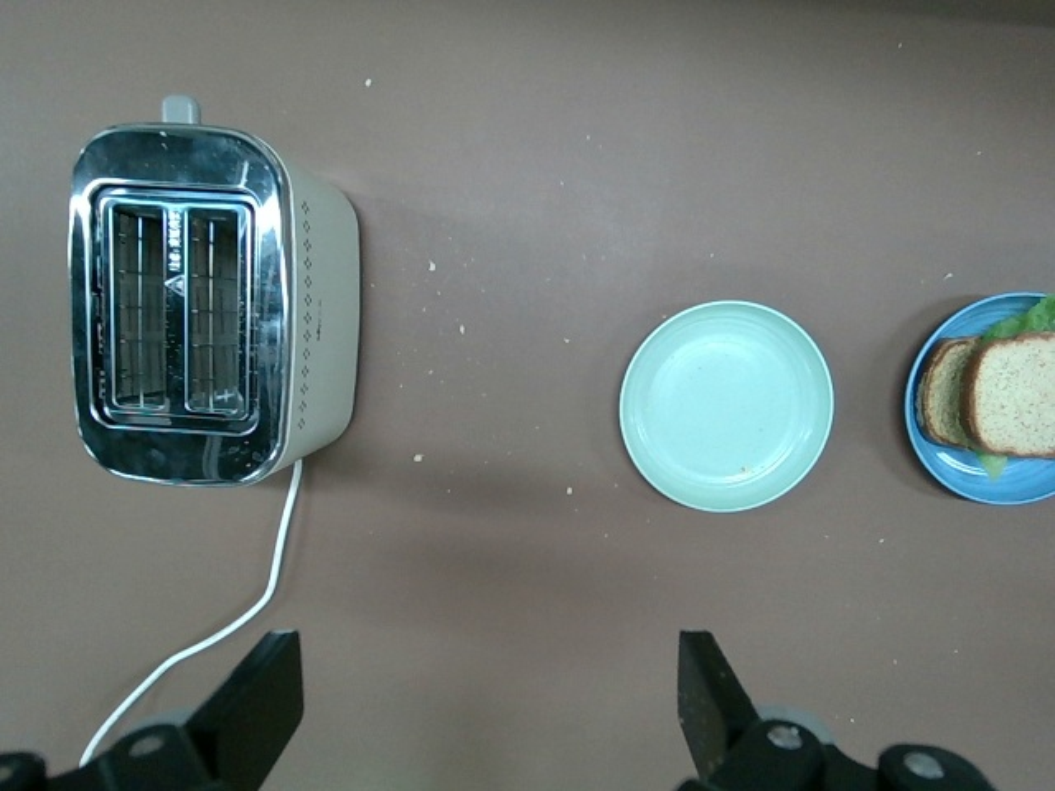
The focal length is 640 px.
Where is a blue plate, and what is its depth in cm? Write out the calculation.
Location: (727, 399)
Edges: (620, 407), (833, 407)
Apparent span = 833 − 620 = 213 px
Physical span ≈ 19.8 cm
Depth = focal length × physical span / apparent span = 640 × 19.8 / 213 = 59.5 cm
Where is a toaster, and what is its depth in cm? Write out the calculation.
Location: (215, 254)
Edges: (215, 127), (215, 485)
Apparent span = 485 − 127 = 358 px
Physical span ≈ 24.1 cm
Depth = focal length × physical span / apparent span = 640 × 24.1 / 358 = 43.1 cm
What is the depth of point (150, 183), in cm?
41.9
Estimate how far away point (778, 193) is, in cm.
58.9
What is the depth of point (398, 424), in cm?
62.3
